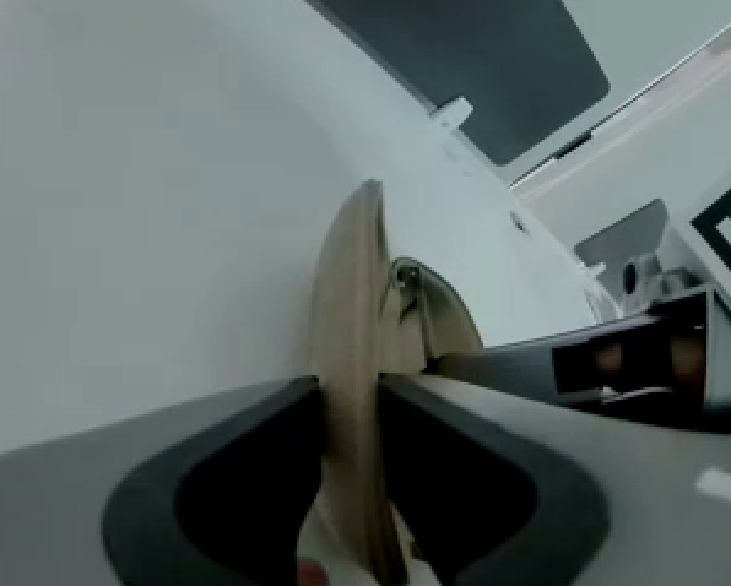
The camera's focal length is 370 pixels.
- What depth does the camera see the surface at (445, 20) at?
- 39.7 cm
- Estimate the distance that separates the surface at (121, 229) and the surface at (445, 20).
- 47.1 cm
- How far from the camera would you say the surface at (121, 229) is?
- 13.6 cm
- Could you estimate how far the surface at (239, 118) is from the camera?
- 21.3 cm
- Check which of the surface at (401, 18) and the surface at (42, 239) is farther from the camera.
- the surface at (401, 18)
- How far apart are the surface at (678, 349) and the surface at (516, 123) in real space, point to point?
- 51.9 cm
- What distance separates the surface at (678, 349) from the camera?
- 13.1 cm
